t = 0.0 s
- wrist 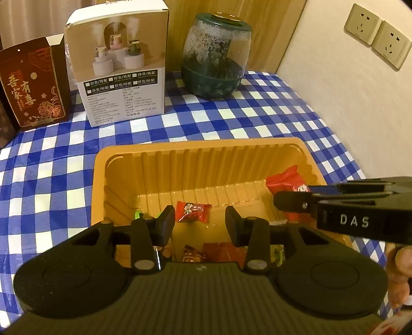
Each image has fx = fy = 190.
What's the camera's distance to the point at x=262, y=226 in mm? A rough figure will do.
89mm
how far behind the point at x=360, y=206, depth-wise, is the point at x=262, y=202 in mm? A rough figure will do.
178mm
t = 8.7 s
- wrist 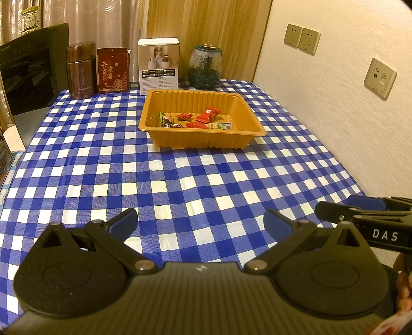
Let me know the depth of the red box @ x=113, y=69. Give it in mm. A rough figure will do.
553mm
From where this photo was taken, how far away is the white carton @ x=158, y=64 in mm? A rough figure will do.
564mm
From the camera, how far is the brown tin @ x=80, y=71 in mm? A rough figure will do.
493mm
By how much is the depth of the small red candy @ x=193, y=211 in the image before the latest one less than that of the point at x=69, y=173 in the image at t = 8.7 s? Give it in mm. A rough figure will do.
108mm
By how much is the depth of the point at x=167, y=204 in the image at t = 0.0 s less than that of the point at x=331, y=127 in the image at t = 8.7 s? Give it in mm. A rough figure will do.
264mm
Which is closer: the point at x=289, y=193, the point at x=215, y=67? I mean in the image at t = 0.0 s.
the point at x=289, y=193
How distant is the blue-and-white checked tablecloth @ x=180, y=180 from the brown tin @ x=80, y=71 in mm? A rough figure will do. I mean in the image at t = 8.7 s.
512mm
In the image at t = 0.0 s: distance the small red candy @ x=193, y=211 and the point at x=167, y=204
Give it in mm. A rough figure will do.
37mm
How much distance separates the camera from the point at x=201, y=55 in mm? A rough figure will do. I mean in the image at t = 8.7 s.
610mm
